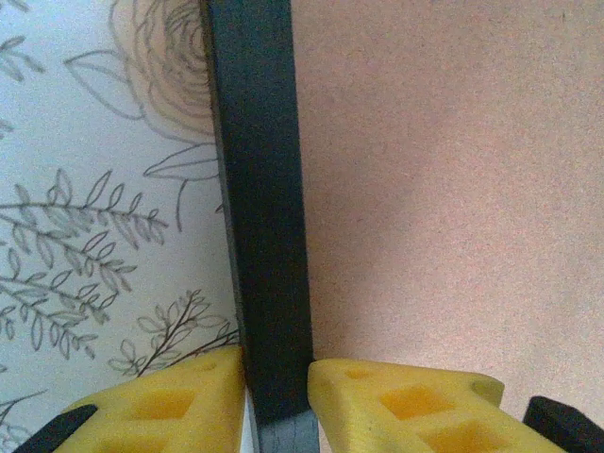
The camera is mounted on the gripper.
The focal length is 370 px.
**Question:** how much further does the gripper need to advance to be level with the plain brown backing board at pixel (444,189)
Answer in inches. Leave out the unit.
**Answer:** 1.2

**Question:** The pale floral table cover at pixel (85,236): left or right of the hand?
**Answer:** left

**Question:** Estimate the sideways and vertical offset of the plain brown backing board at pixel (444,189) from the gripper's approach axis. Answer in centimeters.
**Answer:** 3.8 right and 3.6 up

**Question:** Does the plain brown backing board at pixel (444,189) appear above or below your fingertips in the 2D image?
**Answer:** above

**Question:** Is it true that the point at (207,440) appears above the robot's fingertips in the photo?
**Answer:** no

